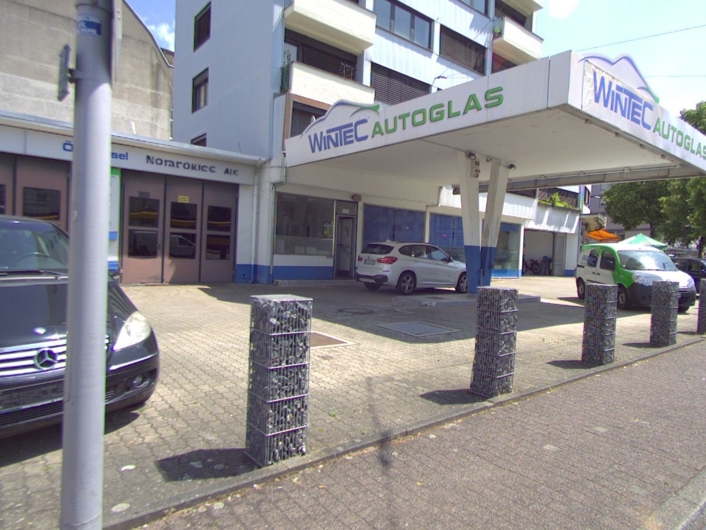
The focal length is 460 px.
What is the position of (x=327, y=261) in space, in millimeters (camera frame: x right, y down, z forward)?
(-908, -121, 16736)

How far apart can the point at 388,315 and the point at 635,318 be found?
5.70m

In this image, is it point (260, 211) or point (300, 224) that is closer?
point (260, 211)

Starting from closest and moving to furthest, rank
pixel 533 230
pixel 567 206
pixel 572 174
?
pixel 572 174, pixel 567 206, pixel 533 230

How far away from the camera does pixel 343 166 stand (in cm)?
1596

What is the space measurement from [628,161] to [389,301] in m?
7.76

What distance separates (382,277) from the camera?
537 inches

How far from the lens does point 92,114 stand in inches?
78.8

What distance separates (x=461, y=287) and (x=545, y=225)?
1271 centimetres

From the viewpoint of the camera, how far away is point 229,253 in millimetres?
15324

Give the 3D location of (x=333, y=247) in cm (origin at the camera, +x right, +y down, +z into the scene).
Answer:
(-71, -62, 1682)

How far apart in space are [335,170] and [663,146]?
967 centimetres

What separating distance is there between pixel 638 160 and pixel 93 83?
13983 mm

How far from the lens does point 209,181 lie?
14812 millimetres

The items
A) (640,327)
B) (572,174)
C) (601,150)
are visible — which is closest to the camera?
(640,327)

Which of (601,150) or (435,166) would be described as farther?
(435,166)

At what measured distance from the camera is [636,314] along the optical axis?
10.8m

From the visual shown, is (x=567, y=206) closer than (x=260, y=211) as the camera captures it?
No

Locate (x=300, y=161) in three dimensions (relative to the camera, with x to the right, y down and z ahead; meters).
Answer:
(-1.52, -2.88, 13.57)

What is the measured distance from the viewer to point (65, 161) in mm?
12503

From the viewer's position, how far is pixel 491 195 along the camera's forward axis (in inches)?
522

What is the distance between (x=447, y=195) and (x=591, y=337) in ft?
46.1

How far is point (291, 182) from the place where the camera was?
1528cm
